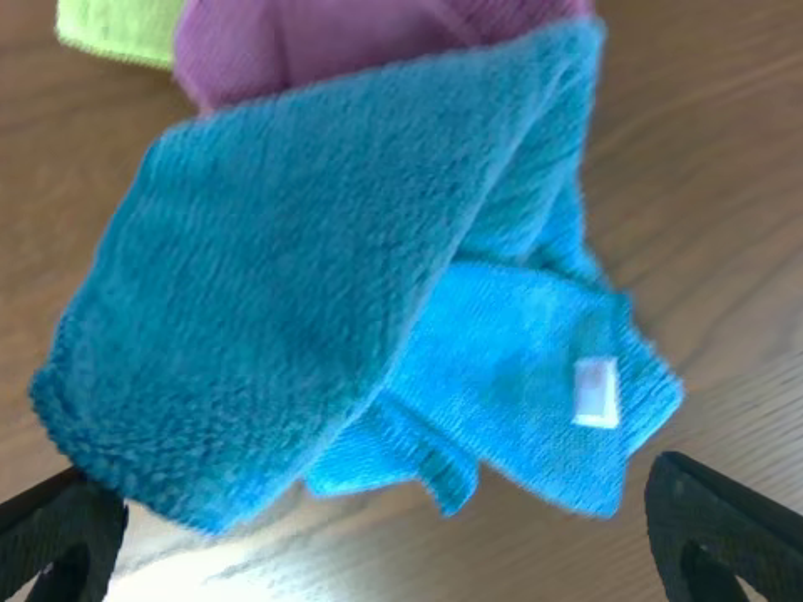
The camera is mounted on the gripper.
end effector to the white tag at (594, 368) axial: 9.6 cm
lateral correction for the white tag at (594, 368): Right: 7.8 cm
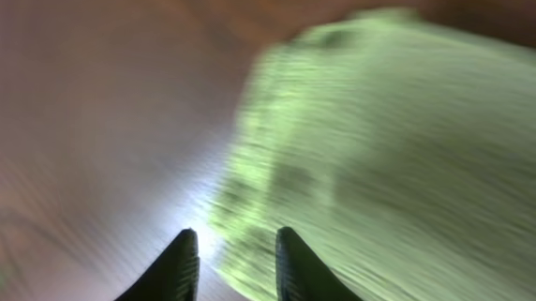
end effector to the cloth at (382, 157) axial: 5.0 cm
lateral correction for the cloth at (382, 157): Right: 6.7 cm
